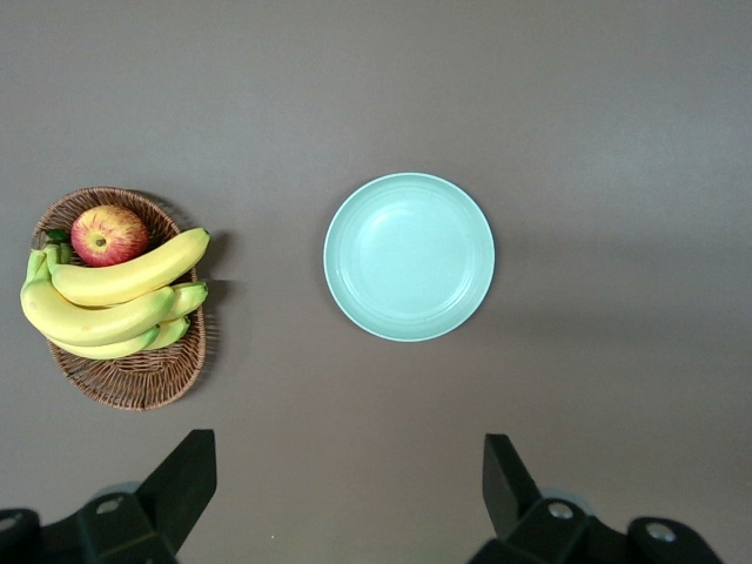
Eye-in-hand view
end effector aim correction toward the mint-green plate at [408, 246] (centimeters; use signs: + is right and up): (4.4, 7.7)
